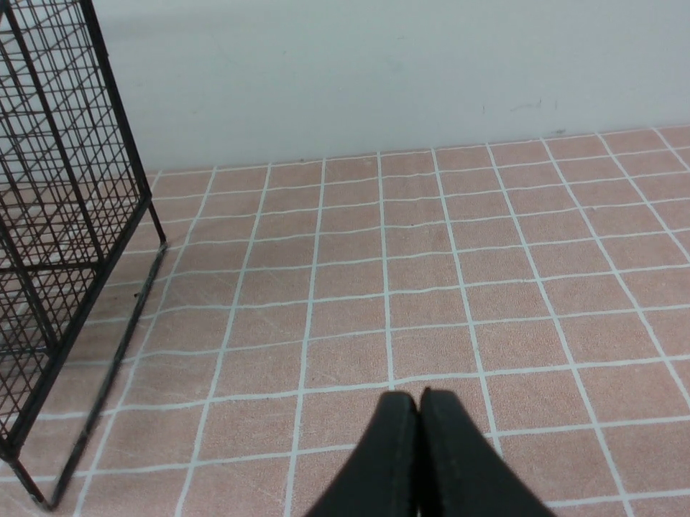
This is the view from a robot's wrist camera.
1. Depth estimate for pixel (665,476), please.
The distance between the lens and pixel (665,476) is 11.0 in.
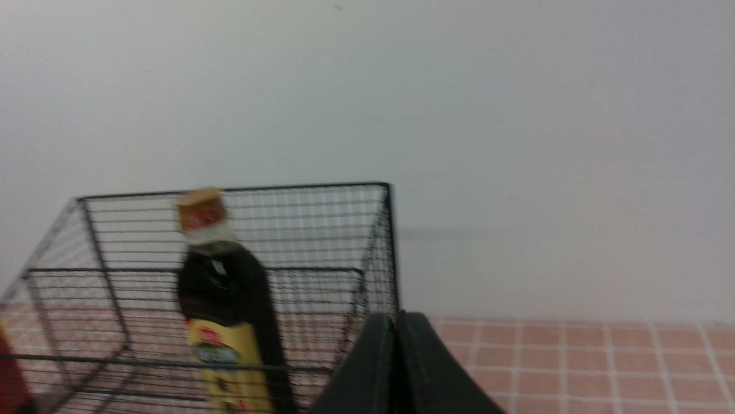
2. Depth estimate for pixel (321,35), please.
The distance between the lens and pixel (321,35) is 22.6 in.
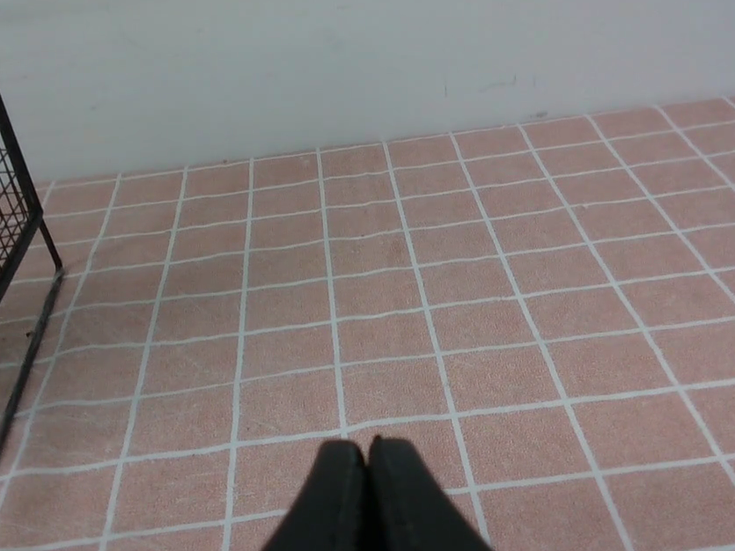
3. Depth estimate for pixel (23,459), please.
The distance between the lens and pixel (23,459) is 13.6 in.
